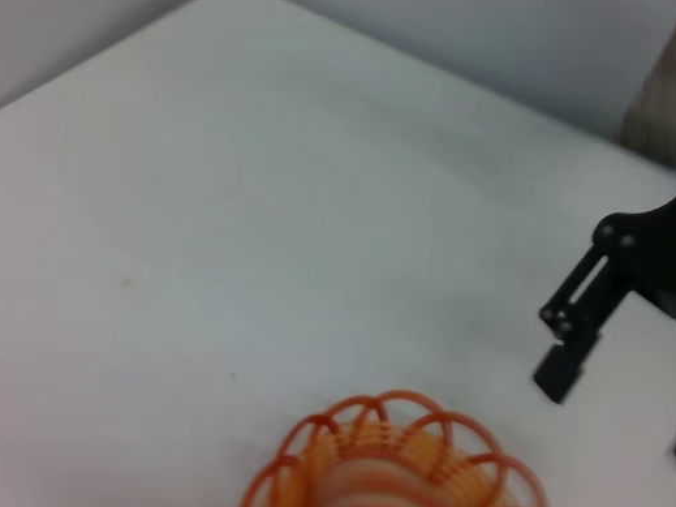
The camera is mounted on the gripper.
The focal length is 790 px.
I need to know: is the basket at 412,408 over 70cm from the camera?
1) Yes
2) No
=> 2
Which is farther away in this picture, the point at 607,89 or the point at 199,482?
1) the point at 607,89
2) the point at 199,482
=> 1
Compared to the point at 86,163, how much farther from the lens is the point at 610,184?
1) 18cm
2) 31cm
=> 1
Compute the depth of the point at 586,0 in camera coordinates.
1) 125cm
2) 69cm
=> 2
